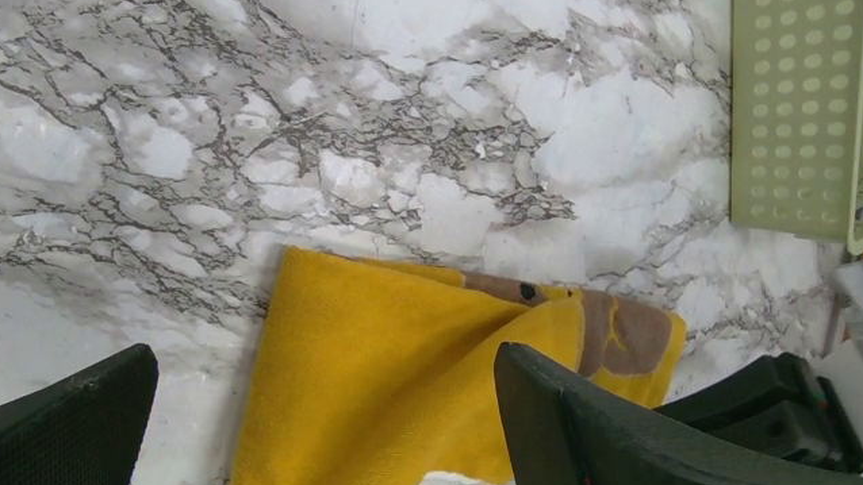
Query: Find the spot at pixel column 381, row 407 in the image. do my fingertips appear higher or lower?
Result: Higher
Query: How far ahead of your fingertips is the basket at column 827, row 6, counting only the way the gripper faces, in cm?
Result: Approx. 28.4 centimetres
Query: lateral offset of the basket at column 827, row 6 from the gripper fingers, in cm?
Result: Right: 30.8 centimetres
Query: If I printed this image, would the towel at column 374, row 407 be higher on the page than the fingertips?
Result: No
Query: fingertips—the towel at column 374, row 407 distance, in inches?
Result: Approx. 5.9 inches
